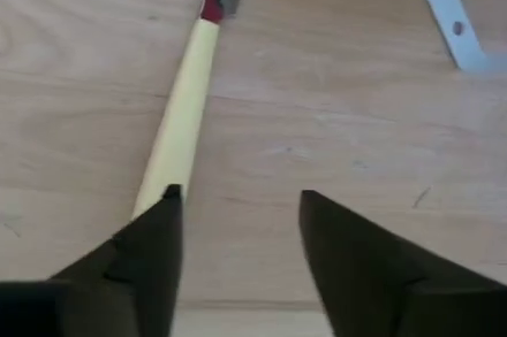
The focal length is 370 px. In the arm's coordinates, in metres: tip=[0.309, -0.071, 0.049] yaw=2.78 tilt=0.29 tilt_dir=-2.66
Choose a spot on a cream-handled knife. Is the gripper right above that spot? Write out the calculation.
Cream-handled knife: pixel (173, 151)
Where the gripper would land: (202, 162)
Gap right in the image ≈ -0.013 m
Gap up in the image ≈ 0.007 m
Image right, in the arm's axes = (cos(yaw), sin(yaw)) = (cos(2.78), sin(2.78)) = (-0.935, 0.354)
Image up, in the arm's axes = (-sin(yaw), cos(yaw)) = (-0.354, -0.935)
Move = gap right · image right + gap up · image up = -0.013 · (-0.935, 0.354) + 0.007 · (-0.354, -0.935) = (0.010, -0.011) m
Target = tip + move = (0.309, -0.071) + (0.010, -0.011) = (0.319, -0.082) m
Length of the move = √(0.010² + (-0.011)²) = 0.015 m
Lined up (within 0.02 m)? 0.015 < 0.02, so yes
